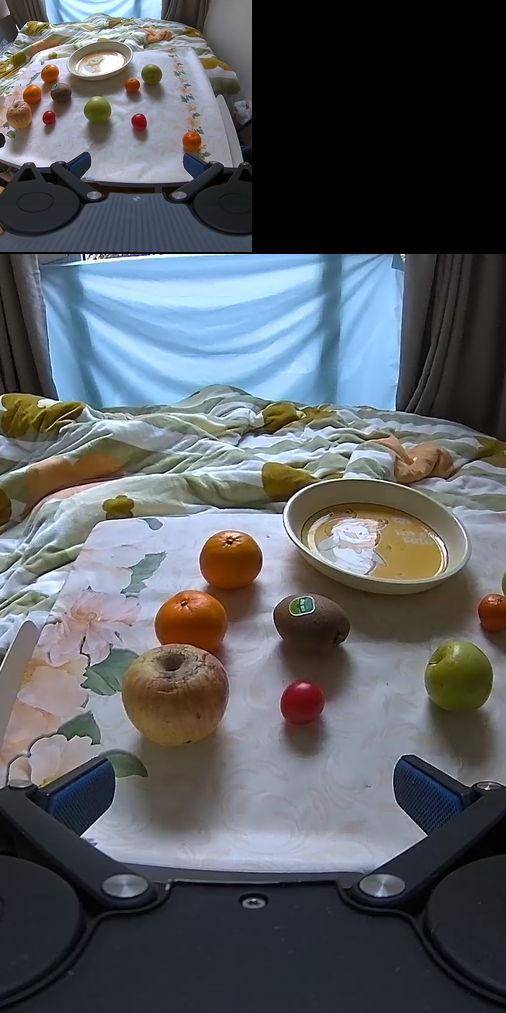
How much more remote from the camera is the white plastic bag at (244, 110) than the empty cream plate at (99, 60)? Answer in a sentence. How much farther the white plastic bag at (244, 110) is than the empty cream plate at (99, 60) from the camera: 19.1 centimetres.
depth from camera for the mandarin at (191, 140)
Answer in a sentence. Judging by eye, the mandarin at (191, 140) is 24.4 centimetres from the camera.
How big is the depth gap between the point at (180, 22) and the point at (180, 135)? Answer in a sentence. The point at (180, 22) is more remote from the camera than the point at (180, 135) by 83.9 centimetres.
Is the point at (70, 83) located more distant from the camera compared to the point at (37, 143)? yes
